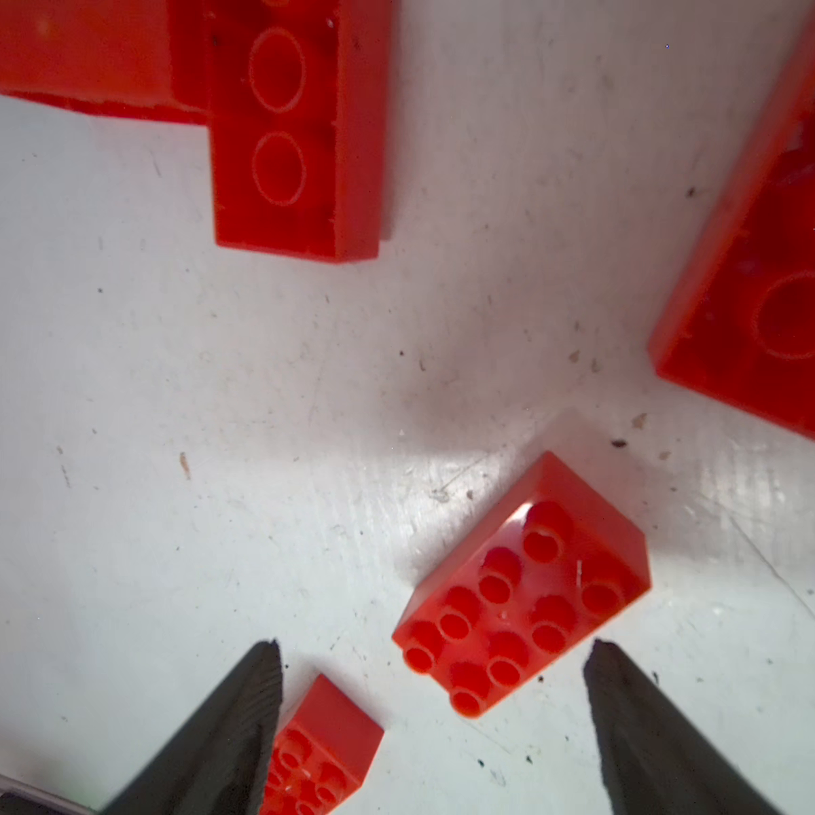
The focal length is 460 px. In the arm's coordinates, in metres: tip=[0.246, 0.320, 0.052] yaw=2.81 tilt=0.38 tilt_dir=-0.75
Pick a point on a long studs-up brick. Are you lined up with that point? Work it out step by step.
Long studs-up brick: pixel (524, 601)
Where the gripper would land: (470, 599)
Error right in the image ≈ 0.013 m
Error up in the image ≈ 0.001 m
Image right, in the arm's axes = (cos(yaw), sin(yaw)) = (cos(2.81), sin(2.81)) = (-0.946, 0.326)
Image up, in the arm's axes = (-sin(yaw), cos(yaw)) = (-0.326, -0.946)
Move = error right × image right + error up × image up = 0.013 × (-0.946, 0.326) + 0.001 × (-0.326, -0.946) = (-0.013, 0.003) m
New position = tip + move = (0.246, 0.320) + (-0.013, 0.003) = (0.233, 0.323) m
Length of the move = √((-0.013)² + 0.003²) = 0.013 m
Lined up (within 0.02 m)? 0.013 < 0.02, so yes
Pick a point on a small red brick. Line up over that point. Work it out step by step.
Small red brick: pixel (324, 742)
Where the gripper would land: (470, 599)
Error right in the image ≈ -0.051 m
Error up in the image ≈ -0.074 m
Image right, in the arm's axes = (cos(yaw), sin(yaw)) = (cos(2.81), sin(2.81)) = (-0.946, 0.326)
Image up, in the arm's axes = (-sin(yaw), cos(yaw)) = (-0.326, -0.946)
Move = error right × image right + error up × image up = -0.051 × (-0.946, 0.326) + (-0.074) × (-0.326, -0.946) = (0.072, 0.053) m
New position = tip + move = (0.246, 0.320) + (0.072, 0.053) = (0.318, 0.373) m
Length of the move = √(0.072² + 0.053²) = 0.089 m
Lined up already (within 0.02 m)? 0.089 ≥ 0.02, so no
